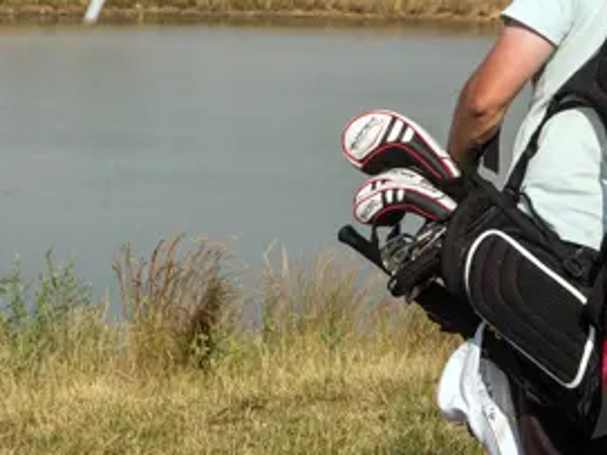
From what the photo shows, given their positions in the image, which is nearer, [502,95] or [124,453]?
[502,95]

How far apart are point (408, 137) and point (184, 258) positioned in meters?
6.50

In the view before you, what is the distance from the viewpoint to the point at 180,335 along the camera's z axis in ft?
30.7

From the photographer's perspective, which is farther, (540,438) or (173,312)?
(173,312)

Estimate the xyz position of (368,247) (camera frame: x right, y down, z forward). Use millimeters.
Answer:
(143, 44, 4247)

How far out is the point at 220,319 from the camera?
9.74 meters

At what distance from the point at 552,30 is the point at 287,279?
7186 millimetres

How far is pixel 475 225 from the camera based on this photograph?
403cm

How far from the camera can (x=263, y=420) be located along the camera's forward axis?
23.6 ft

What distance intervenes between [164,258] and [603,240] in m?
6.36

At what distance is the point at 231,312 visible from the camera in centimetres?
1017

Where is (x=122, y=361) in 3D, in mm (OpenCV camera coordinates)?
(-858, 635, 9233)

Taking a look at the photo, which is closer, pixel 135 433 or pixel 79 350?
pixel 135 433

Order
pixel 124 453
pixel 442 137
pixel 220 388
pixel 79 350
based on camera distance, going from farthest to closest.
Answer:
pixel 442 137 > pixel 79 350 > pixel 220 388 > pixel 124 453

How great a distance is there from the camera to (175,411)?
7.33 metres

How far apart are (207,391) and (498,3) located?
3632 cm

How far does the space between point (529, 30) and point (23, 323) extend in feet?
22.6

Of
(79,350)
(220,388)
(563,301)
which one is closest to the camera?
(563,301)

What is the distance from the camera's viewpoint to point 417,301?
172 inches

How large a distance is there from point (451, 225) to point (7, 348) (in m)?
5.84

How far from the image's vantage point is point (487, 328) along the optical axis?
4170mm

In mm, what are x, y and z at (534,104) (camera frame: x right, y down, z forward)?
(487, -260, 4065)

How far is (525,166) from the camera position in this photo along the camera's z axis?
410cm
